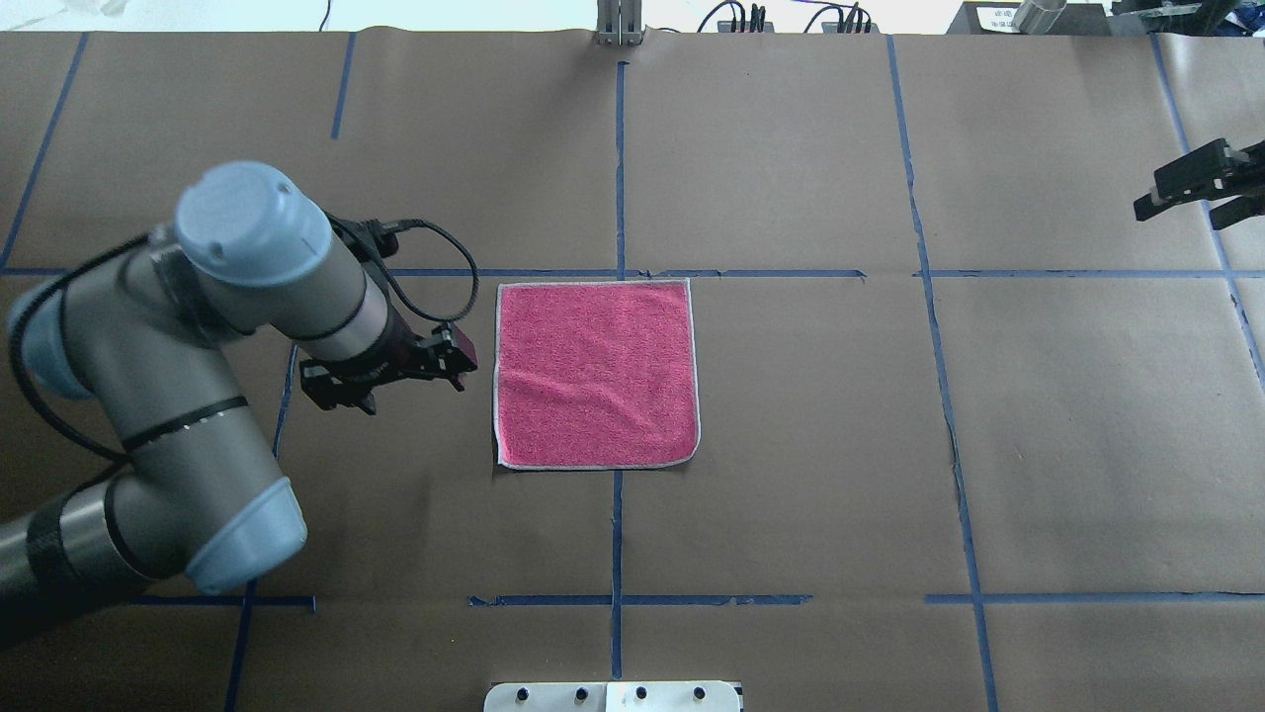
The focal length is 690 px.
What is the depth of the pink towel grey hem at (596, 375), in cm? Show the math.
Endpoints: (494, 377), (697, 373)
True size: about 24.7 cm
Size in the image = sqrt((697 - 494)^2 + (377 - 373)^2) = 203 px
Depth = focal length * true size / size in the image = 690 * 24.7 / 203 = 84.0 cm
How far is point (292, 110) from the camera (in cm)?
98.2
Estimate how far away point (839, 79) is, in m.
1.016
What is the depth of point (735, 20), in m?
1.136
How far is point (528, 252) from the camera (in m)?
0.906
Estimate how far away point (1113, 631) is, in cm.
74.9
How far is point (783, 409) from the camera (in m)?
0.833
